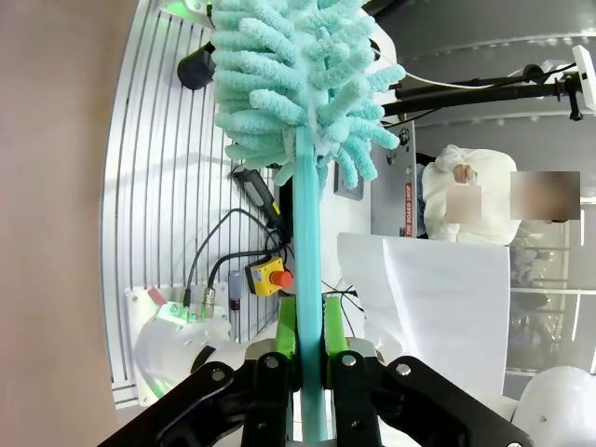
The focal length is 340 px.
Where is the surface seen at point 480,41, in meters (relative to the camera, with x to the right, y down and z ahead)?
(1.278, -1.308, 1.864)

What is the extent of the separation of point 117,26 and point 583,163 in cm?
231.9

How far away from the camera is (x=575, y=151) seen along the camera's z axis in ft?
5.053

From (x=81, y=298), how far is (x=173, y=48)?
55.1 cm

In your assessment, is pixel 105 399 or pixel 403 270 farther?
pixel 403 270

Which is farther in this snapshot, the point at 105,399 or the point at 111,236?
the point at 111,236

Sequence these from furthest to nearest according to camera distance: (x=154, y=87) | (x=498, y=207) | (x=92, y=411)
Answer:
(x=498, y=207) → (x=154, y=87) → (x=92, y=411)

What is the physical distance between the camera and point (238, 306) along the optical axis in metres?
0.754

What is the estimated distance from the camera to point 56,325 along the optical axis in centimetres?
34.8

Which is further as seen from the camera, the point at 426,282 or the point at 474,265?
the point at 426,282

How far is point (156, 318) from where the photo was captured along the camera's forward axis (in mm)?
584

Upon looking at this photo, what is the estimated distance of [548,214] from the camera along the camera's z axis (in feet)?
3.364

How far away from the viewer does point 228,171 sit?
762mm

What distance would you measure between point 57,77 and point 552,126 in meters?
2.352

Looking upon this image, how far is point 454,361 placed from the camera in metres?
0.685

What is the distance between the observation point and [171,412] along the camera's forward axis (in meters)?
0.083

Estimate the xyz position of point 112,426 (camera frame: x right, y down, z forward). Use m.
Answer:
(-0.279, 0.296, 0.390)

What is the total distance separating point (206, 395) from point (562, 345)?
8.160 ft

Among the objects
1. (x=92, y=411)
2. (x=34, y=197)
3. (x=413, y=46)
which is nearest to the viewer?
(x=34, y=197)

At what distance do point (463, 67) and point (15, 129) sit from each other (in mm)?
2478

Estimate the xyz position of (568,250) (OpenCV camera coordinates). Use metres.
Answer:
(1.691, 0.135, 1.632)

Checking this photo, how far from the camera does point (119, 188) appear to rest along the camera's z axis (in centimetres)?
56.1

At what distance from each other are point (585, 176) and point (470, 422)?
7.460ft
